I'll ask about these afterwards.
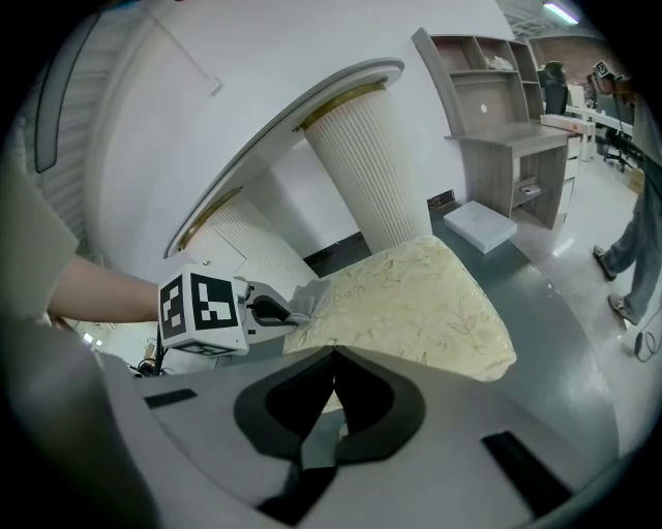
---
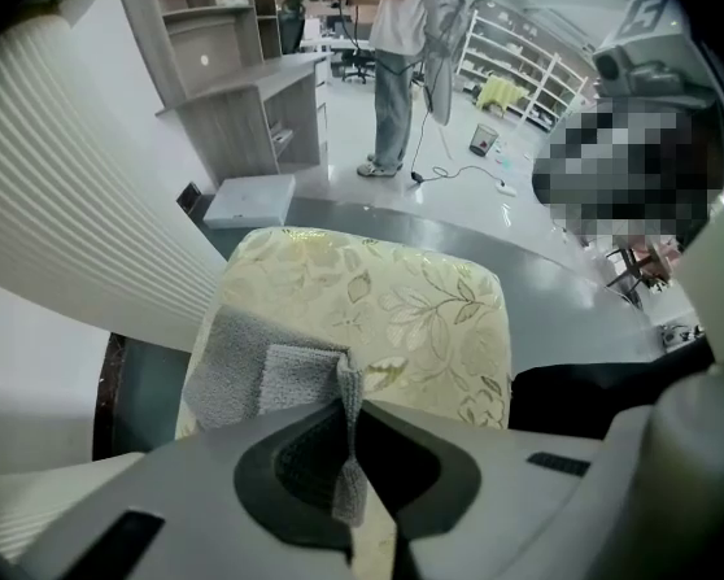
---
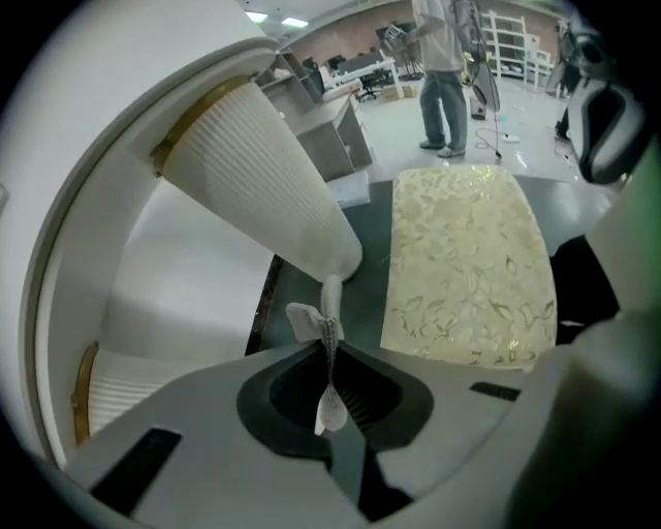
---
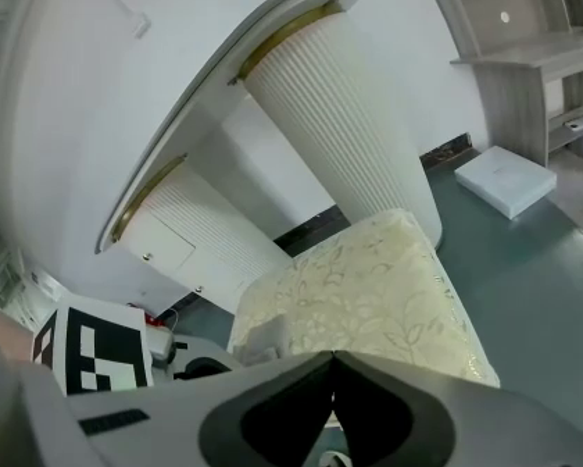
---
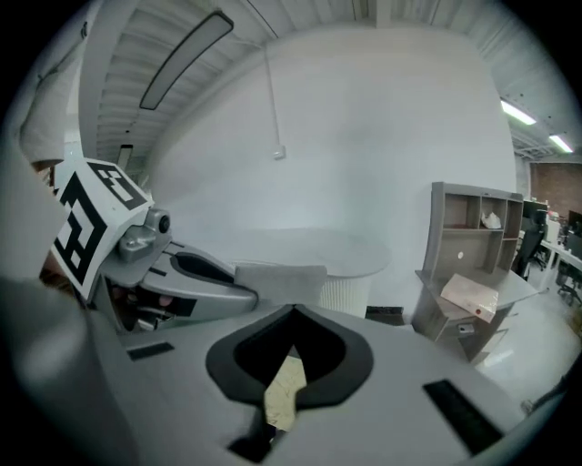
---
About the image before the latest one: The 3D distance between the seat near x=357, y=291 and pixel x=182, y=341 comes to 18 centimeters.
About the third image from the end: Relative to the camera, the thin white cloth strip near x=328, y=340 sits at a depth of 10 centimeters.
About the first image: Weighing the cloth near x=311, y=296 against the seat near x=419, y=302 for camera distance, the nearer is the seat.
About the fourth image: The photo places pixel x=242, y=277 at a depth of 81 centimeters.
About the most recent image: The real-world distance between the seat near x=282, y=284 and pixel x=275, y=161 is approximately 101 centimeters.
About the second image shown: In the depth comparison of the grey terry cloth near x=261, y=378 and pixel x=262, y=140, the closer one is the grey terry cloth near x=261, y=378.
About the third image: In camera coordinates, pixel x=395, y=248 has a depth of 23 centimeters.
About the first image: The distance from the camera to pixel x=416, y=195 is 43 centimeters.
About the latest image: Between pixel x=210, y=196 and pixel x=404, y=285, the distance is 193 centimeters.
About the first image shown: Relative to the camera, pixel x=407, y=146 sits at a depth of 34 centimeters.
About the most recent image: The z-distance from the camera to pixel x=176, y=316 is 8 centimeters.
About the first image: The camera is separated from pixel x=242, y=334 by 14 centimeters.
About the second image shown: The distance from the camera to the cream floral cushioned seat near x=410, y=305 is 13 centimeters.
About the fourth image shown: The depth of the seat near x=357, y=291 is 21 centimeters.
